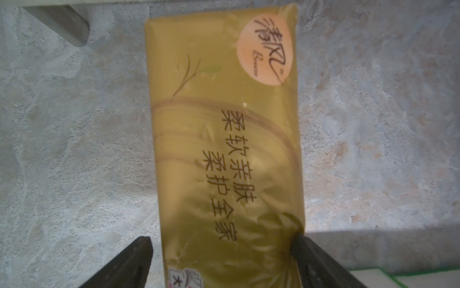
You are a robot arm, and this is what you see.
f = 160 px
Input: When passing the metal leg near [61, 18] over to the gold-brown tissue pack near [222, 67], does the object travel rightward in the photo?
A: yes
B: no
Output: A
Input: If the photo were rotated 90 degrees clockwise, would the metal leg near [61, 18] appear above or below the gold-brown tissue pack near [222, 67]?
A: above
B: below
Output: A
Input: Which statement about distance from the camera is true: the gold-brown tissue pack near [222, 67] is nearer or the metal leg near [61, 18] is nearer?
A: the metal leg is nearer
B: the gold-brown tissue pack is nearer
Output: B
